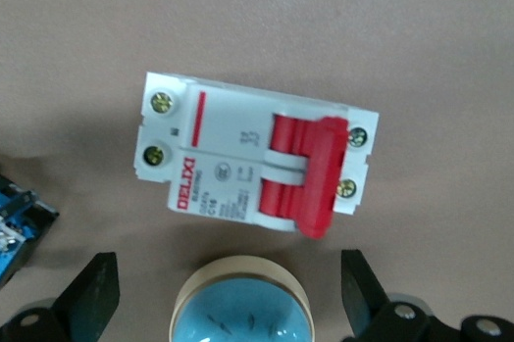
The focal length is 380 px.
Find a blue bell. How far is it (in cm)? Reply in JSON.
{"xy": [241, 319], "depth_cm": 14.4}
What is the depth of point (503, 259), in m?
0.176
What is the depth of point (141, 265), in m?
0.173
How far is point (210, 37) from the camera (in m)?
0.161
